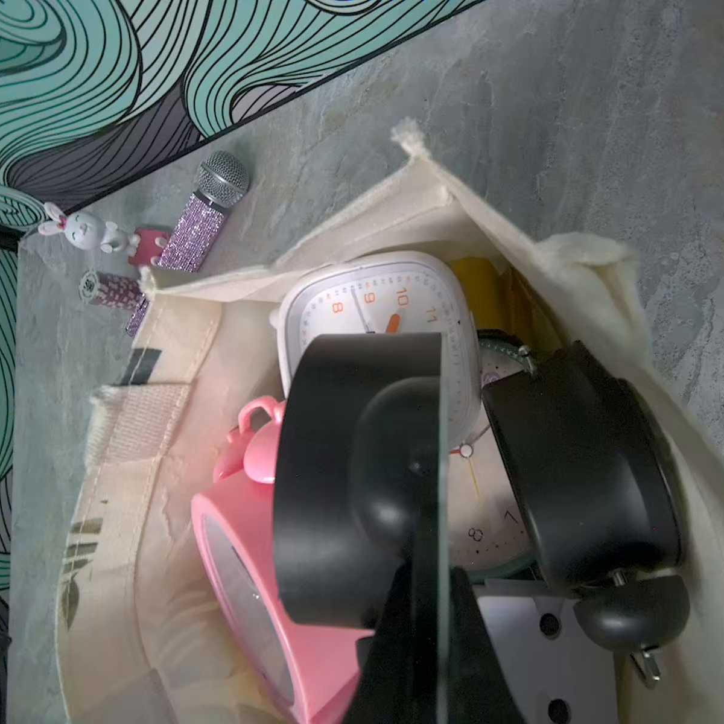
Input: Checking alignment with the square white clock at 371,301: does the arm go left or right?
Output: left
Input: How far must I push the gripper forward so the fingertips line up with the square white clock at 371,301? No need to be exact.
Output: 0.12 meters
